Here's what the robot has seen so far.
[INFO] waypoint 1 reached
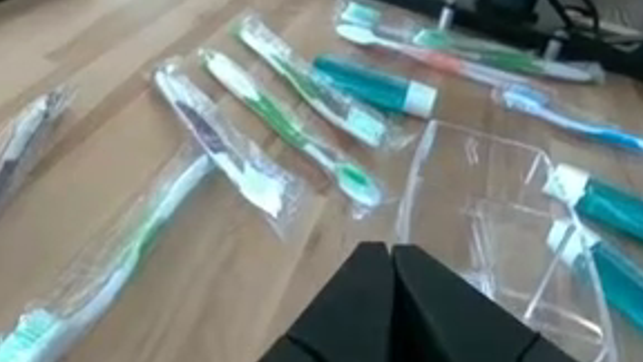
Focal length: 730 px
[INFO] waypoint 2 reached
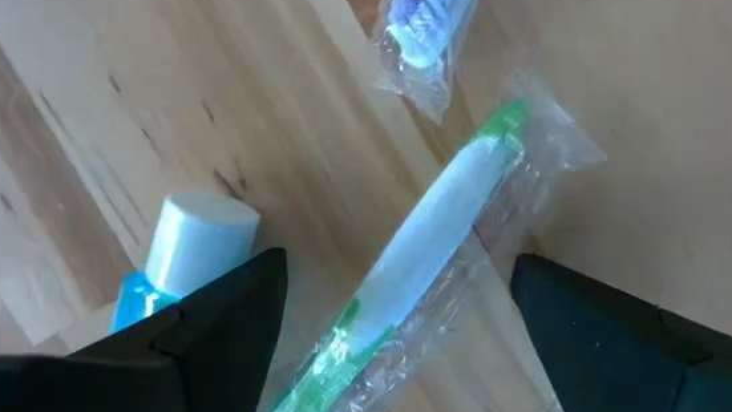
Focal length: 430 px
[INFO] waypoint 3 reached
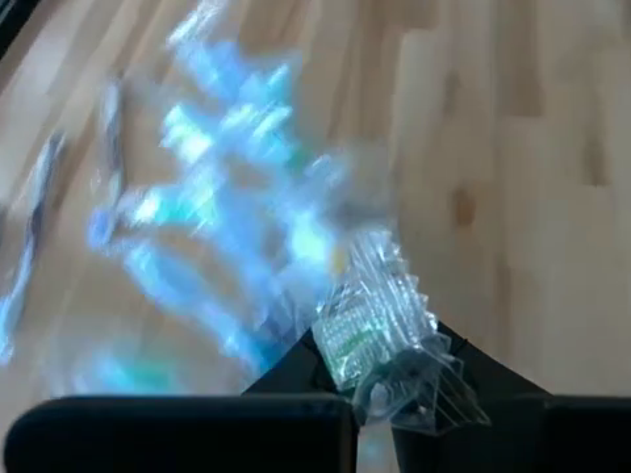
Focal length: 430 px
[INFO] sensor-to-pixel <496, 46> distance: 41.9 cm.
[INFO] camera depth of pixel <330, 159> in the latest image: 37.2 cm.
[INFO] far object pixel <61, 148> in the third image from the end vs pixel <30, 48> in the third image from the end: Pixel <30, 48> in the third image from the end.
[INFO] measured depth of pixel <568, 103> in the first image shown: 53.6 cm.
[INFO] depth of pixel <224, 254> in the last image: 33.9 cm.
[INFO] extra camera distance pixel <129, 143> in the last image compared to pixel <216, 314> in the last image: 8.1 cm.
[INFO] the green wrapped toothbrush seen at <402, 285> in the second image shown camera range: 8.9 cm.
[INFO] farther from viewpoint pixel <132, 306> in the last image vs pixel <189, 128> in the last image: Pixel <189, 128> in the last image.
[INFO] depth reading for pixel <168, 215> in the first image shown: 31.9 cm.
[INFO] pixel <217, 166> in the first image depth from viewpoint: 36.1 cm.
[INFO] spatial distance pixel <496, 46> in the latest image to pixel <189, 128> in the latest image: 31.1 cm.
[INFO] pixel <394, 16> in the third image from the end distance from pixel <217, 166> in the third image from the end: 31.2 cm.
